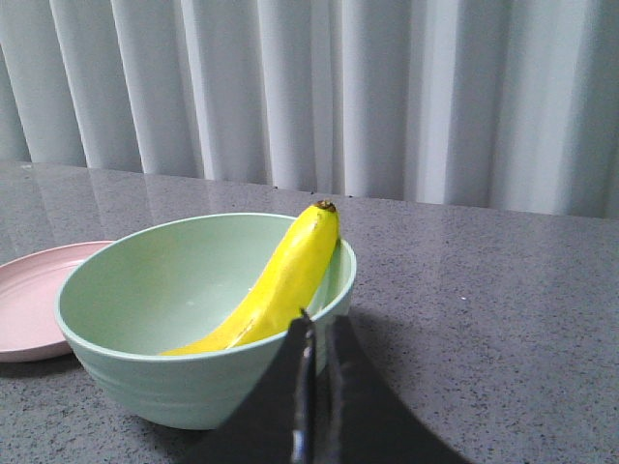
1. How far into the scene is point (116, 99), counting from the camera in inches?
34.3
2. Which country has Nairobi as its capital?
Kenya
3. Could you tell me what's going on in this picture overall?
A yellow banana rests inside a pale green bowl on a grey surface, with a pink round item, perhaps a plate, partly visible beside it on the left. A light grey backdrop with vertical folds hangs behind, and a dark, out-of-focus shape pokes in from the bottom edge.
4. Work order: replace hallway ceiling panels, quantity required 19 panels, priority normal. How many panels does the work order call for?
19 panels
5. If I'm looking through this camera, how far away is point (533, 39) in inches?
23.0
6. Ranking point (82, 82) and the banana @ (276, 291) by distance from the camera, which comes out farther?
point (82, 82)
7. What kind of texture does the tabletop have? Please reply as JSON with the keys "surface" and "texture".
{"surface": "tabletop", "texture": "speckled"}
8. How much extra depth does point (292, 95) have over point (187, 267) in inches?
12.6
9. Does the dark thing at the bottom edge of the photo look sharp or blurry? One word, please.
Blurry
